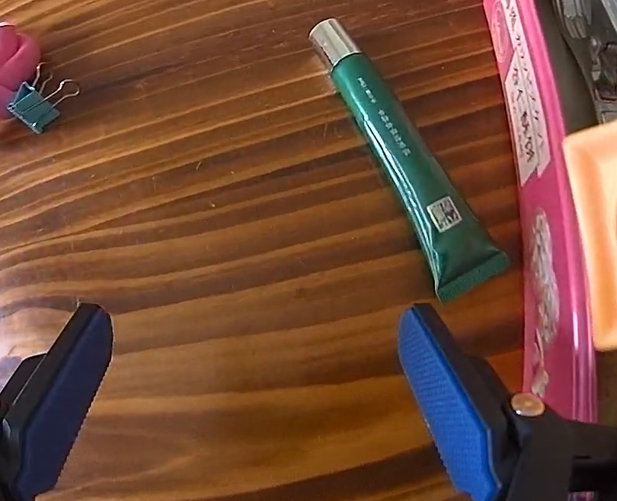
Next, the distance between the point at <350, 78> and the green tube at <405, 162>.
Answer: 42 mm.
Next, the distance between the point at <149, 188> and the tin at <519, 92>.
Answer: 159 mm.
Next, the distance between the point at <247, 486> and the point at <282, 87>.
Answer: 166 mm.
